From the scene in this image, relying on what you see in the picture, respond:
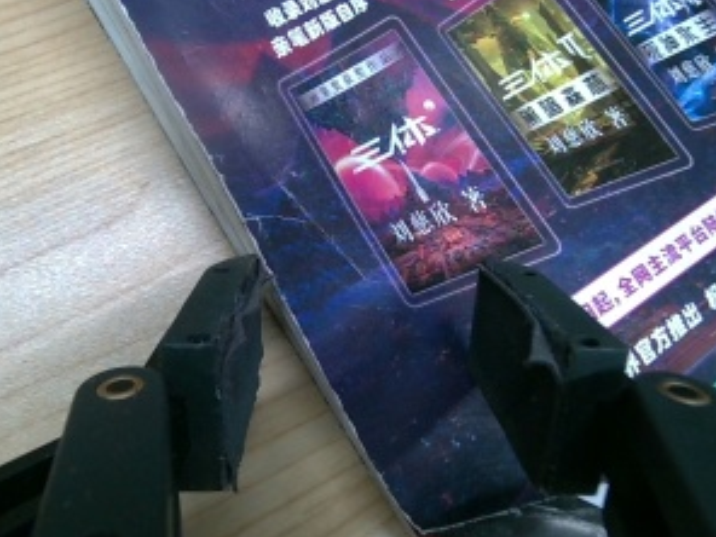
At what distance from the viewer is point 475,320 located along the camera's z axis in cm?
9.6

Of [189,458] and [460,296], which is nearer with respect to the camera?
[189,458]

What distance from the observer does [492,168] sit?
4.45 inches

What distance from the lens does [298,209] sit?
0.324 feet

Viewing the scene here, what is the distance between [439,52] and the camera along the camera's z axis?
120 mm

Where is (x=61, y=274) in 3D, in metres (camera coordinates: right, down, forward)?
(-0.060, 0.001, 0.102)

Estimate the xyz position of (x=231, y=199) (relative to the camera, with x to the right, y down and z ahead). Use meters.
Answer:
(-0.024, -0.013, 0.097)

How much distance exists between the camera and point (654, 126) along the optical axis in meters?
0.139

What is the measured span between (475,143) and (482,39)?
0.099 feet

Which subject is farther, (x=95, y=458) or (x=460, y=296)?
(x=460, y=296)

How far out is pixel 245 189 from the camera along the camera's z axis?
0.319 feet

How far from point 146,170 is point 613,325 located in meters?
0.102

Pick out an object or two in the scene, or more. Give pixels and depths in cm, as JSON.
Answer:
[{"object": "purple glossy magazine", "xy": [480, 160], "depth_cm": 11.3}]

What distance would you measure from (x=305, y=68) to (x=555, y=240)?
2.44 inches

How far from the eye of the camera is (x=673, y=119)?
140 millimetres

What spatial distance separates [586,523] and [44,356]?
4.05 inches

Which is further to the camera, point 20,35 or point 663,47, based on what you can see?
point 663,47

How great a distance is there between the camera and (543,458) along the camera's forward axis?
0.245 feet
